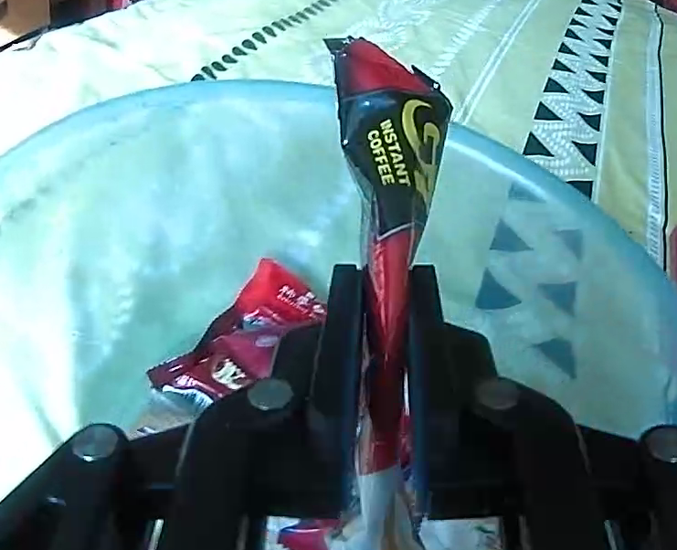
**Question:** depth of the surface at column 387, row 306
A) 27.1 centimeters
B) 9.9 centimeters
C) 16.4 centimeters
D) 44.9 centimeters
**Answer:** B

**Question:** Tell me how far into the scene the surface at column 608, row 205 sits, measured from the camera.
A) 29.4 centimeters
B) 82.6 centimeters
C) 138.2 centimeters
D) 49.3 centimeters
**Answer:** D

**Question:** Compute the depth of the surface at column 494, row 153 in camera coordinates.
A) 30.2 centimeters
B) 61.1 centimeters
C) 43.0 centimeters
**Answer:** A

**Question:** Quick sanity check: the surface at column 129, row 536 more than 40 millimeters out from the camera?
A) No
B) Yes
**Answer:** B

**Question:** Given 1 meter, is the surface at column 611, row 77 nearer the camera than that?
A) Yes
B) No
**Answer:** A

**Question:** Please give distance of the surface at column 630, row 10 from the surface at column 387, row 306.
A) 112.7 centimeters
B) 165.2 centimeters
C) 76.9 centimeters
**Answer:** A

